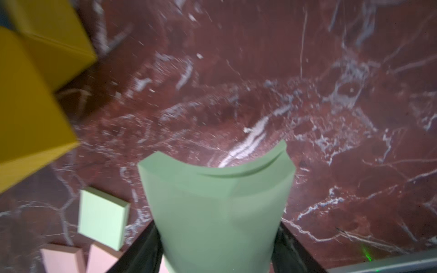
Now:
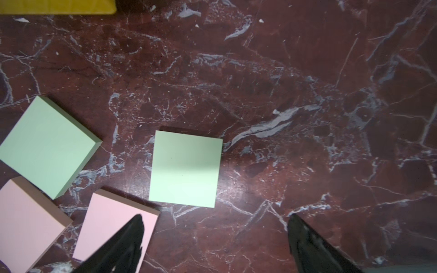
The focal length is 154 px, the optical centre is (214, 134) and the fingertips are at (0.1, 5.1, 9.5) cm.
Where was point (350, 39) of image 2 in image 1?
[299, 18]
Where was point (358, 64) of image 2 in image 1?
[319, 40]
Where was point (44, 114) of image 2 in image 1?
[90, 199]
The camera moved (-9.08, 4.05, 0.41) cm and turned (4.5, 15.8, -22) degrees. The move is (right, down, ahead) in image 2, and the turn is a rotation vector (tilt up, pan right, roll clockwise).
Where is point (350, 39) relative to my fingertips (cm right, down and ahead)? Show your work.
Match in image 1: (299, 18)
Lens distortion: small
With the camera's turn undone = (299, 18) rotated by (-4.5, -15.8, 22) degrees = (276, 74)
Disparity in x = 276 - 350 = -74 px
Pixels from centre = 276 - 214 = 62 px
Depth = (focal length × move right - pixels from centre × move ahead) / disparity = (154 × (-9.08) - 62 × 0.41) / (-74) = (-1398.32 - 25.42) / (-74) = -1423.74 / (-74) = 19.2 cm
Right of the camera ≈ 17.1 cm
Down from the camera ≈ -11.0 cm
From the fingertips = (right, down, depth) - fingertips = (17.1, -11.0, 19.2) - (0.1, 5.1, 9.5) = (17.0, -16.1, 9.7) cm
If I closed now, would that point be between the fingertips? no
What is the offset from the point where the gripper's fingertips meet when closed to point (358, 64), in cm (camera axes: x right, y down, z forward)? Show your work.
Match in image 1: (319, 40)
Lens distortion: small
With the camera's turn undone = (319, 40) rotated by (-4.5, -15.8, 22) degrees = (284, 98)
Disparity in x = 284 - 358 = -74 px
Pixels from centre = 284 - 214 = 70 px
Depth = (focal length × move right - pixels from centre × move ahead) / disparity = (154 × (-9.08) - 70 × 0.41) / (-74) = (-1398.32 - 28.7) / (-74) = -1427.02 / (-74) = 19.3 cm
Right of the camera ≈ 18.1 cm
Down from the camera ≈ -8.2 cm
From the fingertips = (right, down, depth) - fingertips = (18.1, -8.2, 19.3) - (0.1, 5.1, 9.5) = (18.0, -13.3, 9.8) cm
If I closed now, would that point be between the fingertips? no
